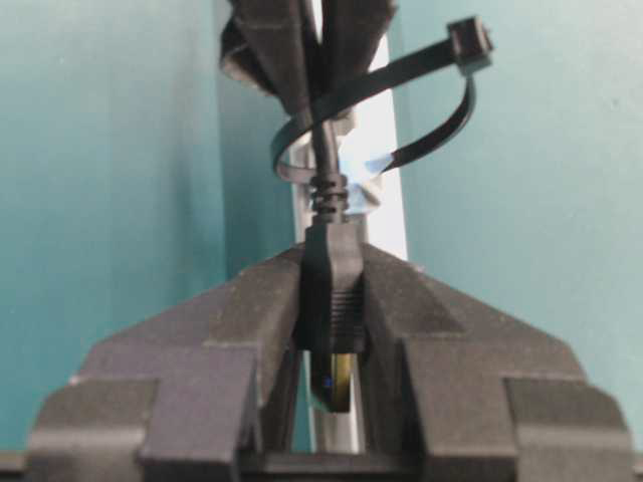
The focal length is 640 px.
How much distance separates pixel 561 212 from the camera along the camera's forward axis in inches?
7.96

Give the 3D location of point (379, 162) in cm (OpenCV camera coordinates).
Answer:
(1.8, -1.9, 16.6)

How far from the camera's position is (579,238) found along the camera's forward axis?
201mm

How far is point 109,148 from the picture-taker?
0.202 metres

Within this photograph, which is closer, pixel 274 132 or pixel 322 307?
pixel 322 307

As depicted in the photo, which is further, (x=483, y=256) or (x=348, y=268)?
(x=483, y=256)

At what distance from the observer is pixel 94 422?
0.066 meters

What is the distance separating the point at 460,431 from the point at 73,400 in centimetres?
4.1

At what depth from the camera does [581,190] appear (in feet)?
0.668

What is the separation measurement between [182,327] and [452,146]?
5.53 inches

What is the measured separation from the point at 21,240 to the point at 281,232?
80mm

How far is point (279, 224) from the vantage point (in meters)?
0.199

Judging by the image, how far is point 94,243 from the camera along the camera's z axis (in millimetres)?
197

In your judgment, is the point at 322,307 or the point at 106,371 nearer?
the point at 106,371

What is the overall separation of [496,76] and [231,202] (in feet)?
0.314

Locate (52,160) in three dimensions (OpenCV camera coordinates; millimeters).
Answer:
(-81, -24, 201)

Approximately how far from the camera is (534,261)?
0.200 meters
